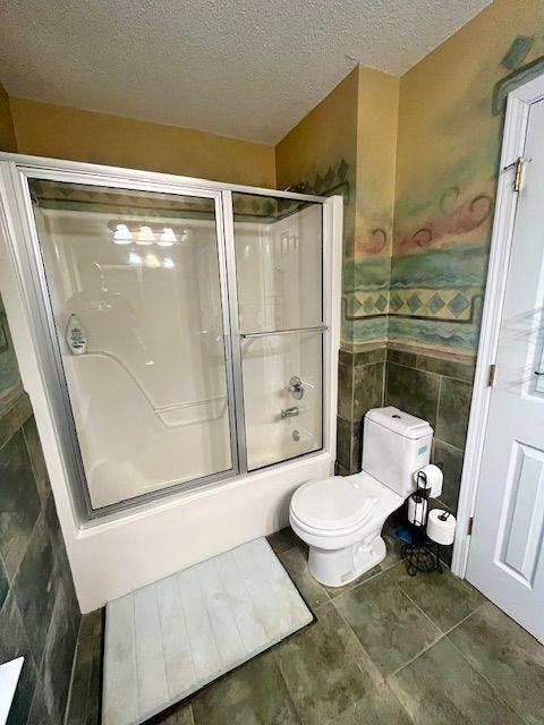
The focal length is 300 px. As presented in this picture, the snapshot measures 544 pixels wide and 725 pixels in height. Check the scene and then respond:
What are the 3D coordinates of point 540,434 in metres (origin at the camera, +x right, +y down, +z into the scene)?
(1.00, 0.27, 1.14)

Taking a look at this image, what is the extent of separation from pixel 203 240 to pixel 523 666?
2.42 meters

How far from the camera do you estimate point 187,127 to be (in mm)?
1832

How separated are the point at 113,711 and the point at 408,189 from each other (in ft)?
8.01

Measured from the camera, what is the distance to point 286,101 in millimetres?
1625

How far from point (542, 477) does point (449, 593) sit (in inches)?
28.5

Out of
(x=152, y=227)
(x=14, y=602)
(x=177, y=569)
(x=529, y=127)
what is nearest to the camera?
(x=14, y=602)

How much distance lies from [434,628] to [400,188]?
6.63 feet

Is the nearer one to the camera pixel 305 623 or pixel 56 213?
pixel 305 623

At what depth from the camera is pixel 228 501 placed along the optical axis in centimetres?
163

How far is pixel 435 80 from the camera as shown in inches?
51.9

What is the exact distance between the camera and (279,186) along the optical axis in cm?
214

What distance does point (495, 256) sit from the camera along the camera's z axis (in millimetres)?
1171

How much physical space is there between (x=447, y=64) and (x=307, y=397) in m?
1.75

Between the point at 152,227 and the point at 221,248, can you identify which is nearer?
the point at 221,248

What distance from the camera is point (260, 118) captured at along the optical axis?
177 cm

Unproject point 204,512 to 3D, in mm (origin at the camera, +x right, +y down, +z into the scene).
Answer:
(-349, 778, 1576)

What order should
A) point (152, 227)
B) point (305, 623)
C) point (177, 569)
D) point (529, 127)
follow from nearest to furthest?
point (529, 127)
point (305, 623)
point (177, 569)
point (152, 227)

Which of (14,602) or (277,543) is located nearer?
(14,602)

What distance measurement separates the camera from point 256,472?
1702 millimetres

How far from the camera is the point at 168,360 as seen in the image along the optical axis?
214 cm

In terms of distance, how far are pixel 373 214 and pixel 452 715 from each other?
201 centimetres

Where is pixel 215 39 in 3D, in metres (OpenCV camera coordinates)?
(-0.22, -1.29, 1.22)
